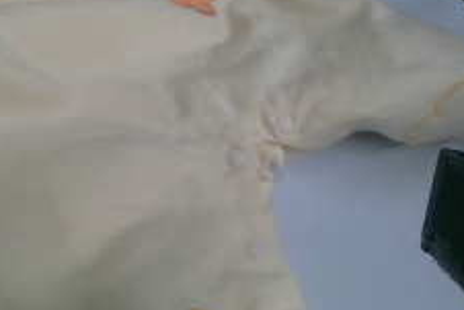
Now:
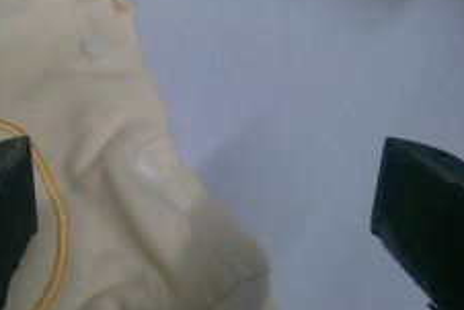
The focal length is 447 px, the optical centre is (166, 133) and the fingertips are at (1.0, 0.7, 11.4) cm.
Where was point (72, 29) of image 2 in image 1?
[240, 235]
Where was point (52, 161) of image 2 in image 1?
out of view
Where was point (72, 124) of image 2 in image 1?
out of view
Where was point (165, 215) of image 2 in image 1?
out of view
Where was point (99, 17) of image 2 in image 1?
[258, 227]
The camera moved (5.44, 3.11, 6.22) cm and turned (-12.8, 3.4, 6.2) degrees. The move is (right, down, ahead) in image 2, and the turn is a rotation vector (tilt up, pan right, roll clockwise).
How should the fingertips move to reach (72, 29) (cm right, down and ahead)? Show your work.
Match in image 1: (240, 235)
Lens distortion: small
With the camera's turn undone = (240, 235) rotated by (12.8, -3.4, -6.2) degrees = (216, 126)
Shift in x = 216 - 72 = 144 px
Pixels from centre = 216 - 166 = 50 px
Depth = (focal length · move right - pixels from centre · move ahead) / shift = (447 · 5.44 - 50 · 6.22) / 144 = (2431.68 - 311) / 144 = 2120.68 / 144 = 14.7 cm
Right of the camera = (x - centre x) · depth / focal length = (72 - 166) · 14.7 / 447 = -3.1 cm
Down from the camera = (y - centre y) · depth / focal length = (29 - 133) · 14.7 / 447 = -3.4 cm
From the fingertips = (right, down, depth) - fingertips = (-3.1, -3.4, 14.7) - (1.0, 0.7, 11.4) = (-4.1, -4.1, 3.3) cm
Is that point where the fingertips would close? no
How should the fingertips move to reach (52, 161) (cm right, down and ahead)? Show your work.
Match in image 1: out of view, so can't triangulate
Depth by eye ≈ 12.4 cm
Right of the camera = (x - centre x) · depth / focal length = (52 - 166) · 12.4 / 447 = -3.2 cm
Down from the camera = (y - centre y) · depth / focal length = (161 - 133) · 12.4 / 447 = 0.8 cm
From the fingertips = (right, down, depth) - fingertips = (-3.2, 0.8, 12.4) - (1.0, 0.7, 11.4) = (-4.2, 0.1, 1.0) cm
Is that point where the fingertips would close? maybe
